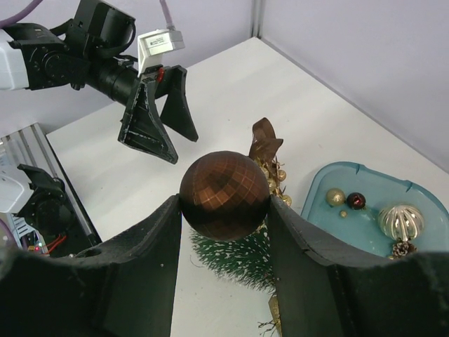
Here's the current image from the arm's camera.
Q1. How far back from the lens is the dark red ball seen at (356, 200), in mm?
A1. 558 millimeters

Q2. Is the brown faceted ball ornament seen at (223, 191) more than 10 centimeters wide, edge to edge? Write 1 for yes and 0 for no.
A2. 0

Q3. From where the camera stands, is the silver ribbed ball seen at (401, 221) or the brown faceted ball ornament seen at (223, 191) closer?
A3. the brown faceted ball ornament

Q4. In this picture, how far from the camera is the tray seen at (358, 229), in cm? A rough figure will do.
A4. 56 centimeters

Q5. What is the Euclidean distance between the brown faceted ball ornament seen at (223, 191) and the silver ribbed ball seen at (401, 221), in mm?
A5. 492 millimeters

